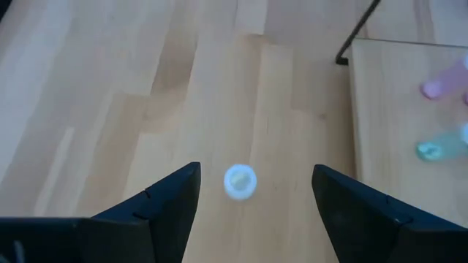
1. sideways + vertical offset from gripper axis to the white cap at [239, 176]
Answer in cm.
0.8 cm left, then 6.0 cm down
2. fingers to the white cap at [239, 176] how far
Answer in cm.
11.7 cm
